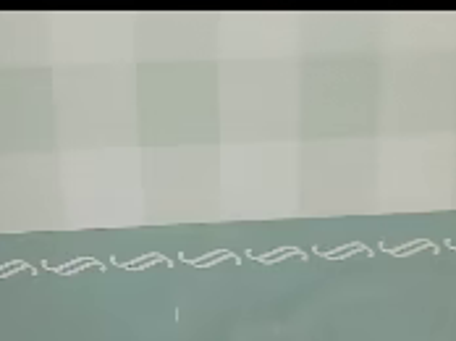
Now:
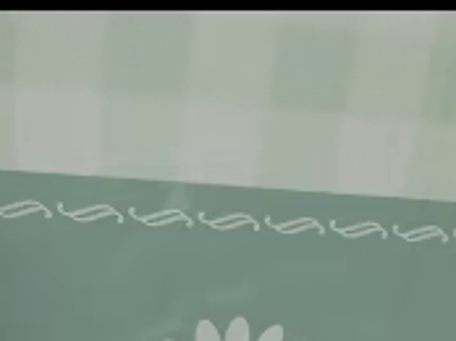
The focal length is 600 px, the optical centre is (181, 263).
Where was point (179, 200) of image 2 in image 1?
[226, 240]
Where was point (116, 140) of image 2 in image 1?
[159, 190]
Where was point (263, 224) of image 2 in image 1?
[311, 253]
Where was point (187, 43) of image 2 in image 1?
[215, 92]
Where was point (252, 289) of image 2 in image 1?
[309, 319]
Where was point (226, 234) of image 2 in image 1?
[275, 268]
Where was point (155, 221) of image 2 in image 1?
[204, 262]
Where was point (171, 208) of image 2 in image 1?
[219, 248]
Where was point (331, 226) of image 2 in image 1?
[380, 248]
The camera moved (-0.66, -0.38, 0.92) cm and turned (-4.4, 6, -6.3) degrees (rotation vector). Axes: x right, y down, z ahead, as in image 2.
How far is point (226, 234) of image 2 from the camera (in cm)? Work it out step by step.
Same point in image 1: (275, 268)
Lens distortion: small
Corrected for the turn = (275, 268) rotated by (4.4, -6, 6.3) degrees = (213, 229)
Shift in x = 213 - 226 = -13 px
Pixels from centre = 213 - 181 = 32 px
Depth = (focal length · move right - pixels from centre · move ahead) / shift = (600 · (-0.66) - 32 · 0.92) / (-13) = (-396 - 29.44) / (-13) = -425.44 / (-13) = 32.7 cm
